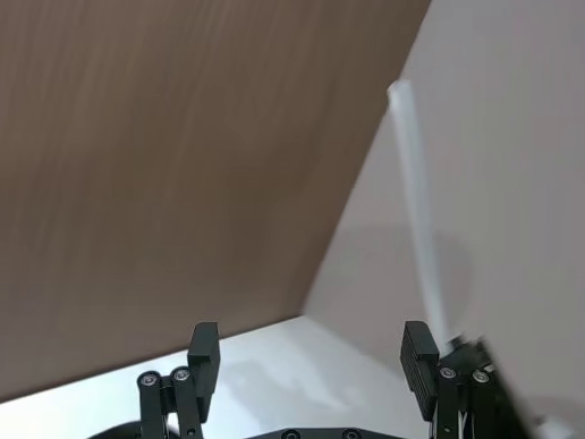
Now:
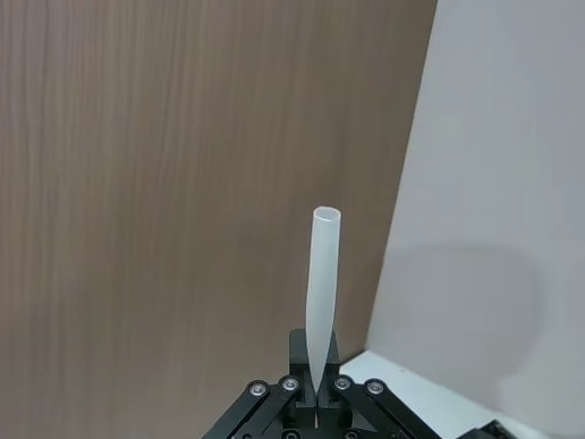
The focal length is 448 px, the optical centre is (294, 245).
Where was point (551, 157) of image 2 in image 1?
[497, 163]
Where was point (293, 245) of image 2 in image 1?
[266, 187]
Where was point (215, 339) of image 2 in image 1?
[182, 253]
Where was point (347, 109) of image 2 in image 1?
[338, 77]
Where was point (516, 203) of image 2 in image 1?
[461, 199]
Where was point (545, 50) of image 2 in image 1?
[510, 71]
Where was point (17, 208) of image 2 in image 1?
[55, 51]
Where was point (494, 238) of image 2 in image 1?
[437, 227]
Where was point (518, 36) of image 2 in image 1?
[490, 55]
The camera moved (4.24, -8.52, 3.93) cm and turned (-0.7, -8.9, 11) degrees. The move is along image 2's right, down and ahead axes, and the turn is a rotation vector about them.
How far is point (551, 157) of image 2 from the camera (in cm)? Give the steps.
In image 1: (497, 163)
Lens distortion: small
Without the rotation = (497, 163) rotated by (0.7, 8.9, -11) degrees = (566, 102)
Disparity in y = 102 − 157 = -55 px
Pixels from centre = 102 − 245 = -143 px
Depth = (focal length × move down − pixels from centre × move ahead) ÷ disparity = (448 × (-8.52) − (-143) × 3.93) ÷ (-55) = (-3816.96 − (-561.99)) ÷ (-55) = -3254.97 ÷ (-55) = 59.2 cm
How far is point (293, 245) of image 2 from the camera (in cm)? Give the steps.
In image 1: (266, 187)
Lens distortion: small
Without the rotation = (266, 187) rotated by (0.7, 8.9, -11) degrees = (324, 181)
Disparity in y = 181 − 245 = -64 px
Pixels from centre = 181 − 245 = -64 px
Depth = (focal length × move down − pixels from centre × move ahead) ÷ disparity = (448 × (-8.52) − (-64) × 3.93) ÷ (-64) = (-3816.96 − (-251.52)) ÷ (-64) = -3565.44 ÷ (-64) = 55.7 cm
